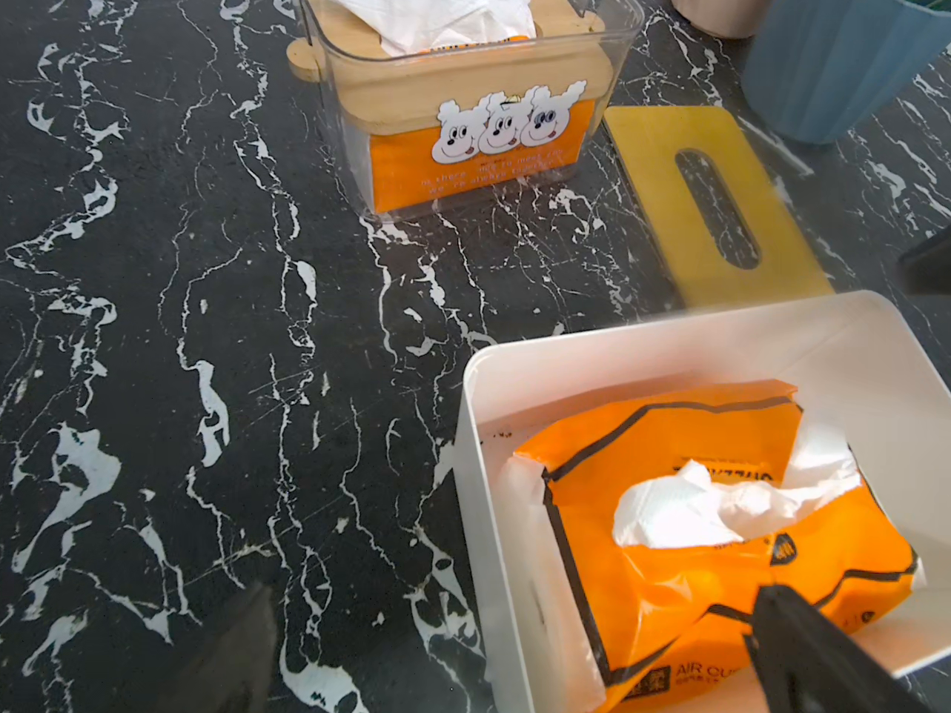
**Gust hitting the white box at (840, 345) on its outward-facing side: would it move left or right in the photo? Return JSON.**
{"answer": "left"}

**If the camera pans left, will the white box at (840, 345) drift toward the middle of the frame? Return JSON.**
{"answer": "no"}

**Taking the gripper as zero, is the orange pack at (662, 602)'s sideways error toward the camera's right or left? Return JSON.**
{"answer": "right"}

